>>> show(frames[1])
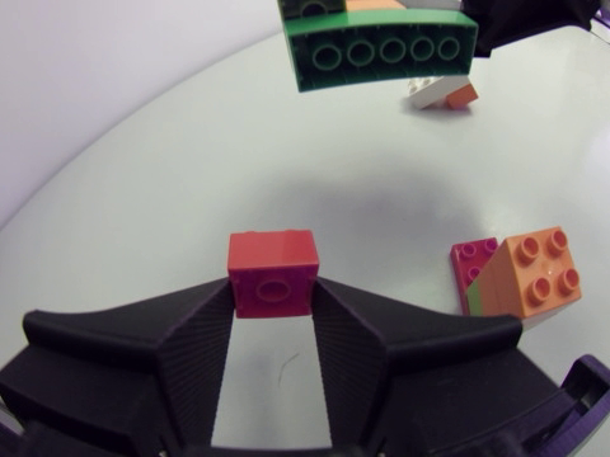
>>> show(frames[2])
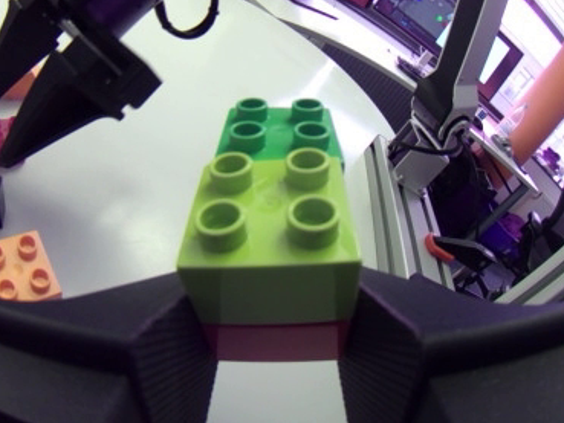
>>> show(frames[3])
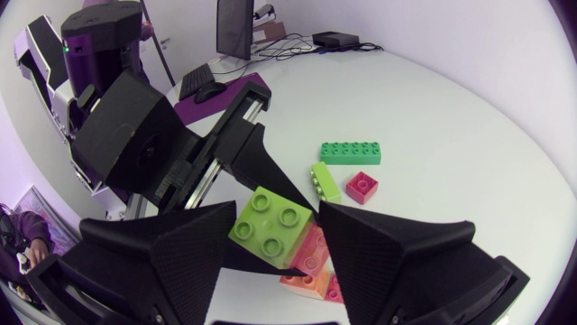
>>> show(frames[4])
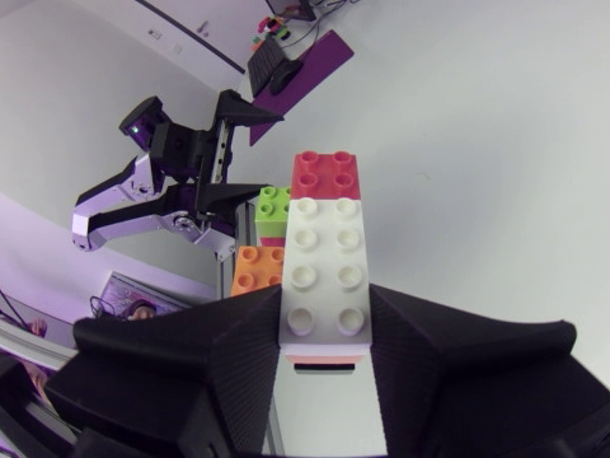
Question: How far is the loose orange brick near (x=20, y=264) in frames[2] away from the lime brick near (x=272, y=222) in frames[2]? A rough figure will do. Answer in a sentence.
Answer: The estimated distance from the lime brick near (x=272, y=222) in frames[2] to the loose orange brick near (x=20, y=264) in frames[2] is 115mm.

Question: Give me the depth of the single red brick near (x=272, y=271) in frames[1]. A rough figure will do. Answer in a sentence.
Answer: The depth at the single red brick near (x=272, y=271) in frames[1] is 103mm.

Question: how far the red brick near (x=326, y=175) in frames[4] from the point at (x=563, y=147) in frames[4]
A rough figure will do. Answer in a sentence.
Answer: Taking depth into account, the red brick near (x=326, y=175) in frames[4] and the point at (x=563, y=147) in frames[4] are 271mm apart.

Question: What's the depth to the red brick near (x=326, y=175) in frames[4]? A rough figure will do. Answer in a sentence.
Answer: As far as I can tell, the red brick near (x=326, y=175) in frames[4] is 137mm from the camera.

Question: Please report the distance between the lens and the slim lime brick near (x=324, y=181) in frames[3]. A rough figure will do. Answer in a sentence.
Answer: The slim lime brick near (x=324, y=181) in frames[3] has a depth from the camera of 257mm.

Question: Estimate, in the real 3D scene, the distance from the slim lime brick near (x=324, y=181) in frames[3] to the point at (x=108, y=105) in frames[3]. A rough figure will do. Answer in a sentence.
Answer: The distance of the slim lime brick near (x=324, y=181) in frames[3] from the point at (x=108, y=105) in frames[3] is about 241mm.

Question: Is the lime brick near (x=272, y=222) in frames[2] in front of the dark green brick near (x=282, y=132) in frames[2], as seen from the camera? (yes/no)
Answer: yes

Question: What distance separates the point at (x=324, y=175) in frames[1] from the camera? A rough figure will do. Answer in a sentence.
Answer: The point at (x=324, y=175) in frames[1] lies at roughly 232mm from the camera.

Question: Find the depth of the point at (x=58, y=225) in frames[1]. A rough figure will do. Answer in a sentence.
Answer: Looking through the camera, the point at (x=58, y=225) in frames[1] is about 303mm away.

